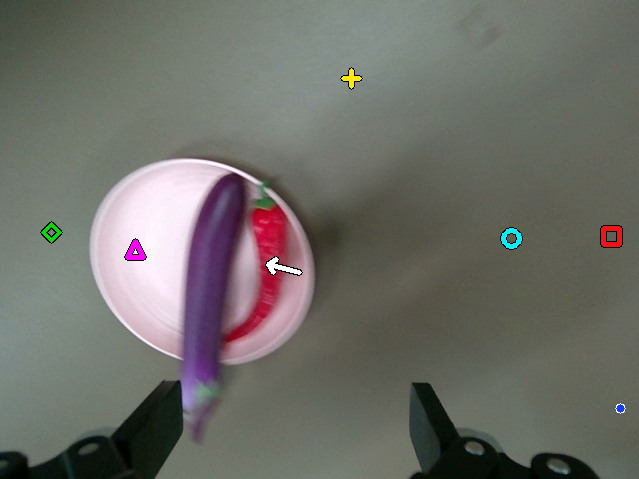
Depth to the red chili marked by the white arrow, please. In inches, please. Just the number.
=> 13.6
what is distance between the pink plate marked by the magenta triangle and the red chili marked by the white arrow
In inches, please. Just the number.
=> 5.1
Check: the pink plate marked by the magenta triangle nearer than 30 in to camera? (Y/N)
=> Y
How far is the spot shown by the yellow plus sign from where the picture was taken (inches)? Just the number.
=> 12.2
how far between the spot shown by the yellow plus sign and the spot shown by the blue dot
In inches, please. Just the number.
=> 16.8
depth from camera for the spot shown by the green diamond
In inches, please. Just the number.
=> 14.6
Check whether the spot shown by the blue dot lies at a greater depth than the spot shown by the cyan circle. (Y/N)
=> Y
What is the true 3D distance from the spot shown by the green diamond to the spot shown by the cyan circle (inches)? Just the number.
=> 17.0
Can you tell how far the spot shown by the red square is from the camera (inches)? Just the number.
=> 13.3
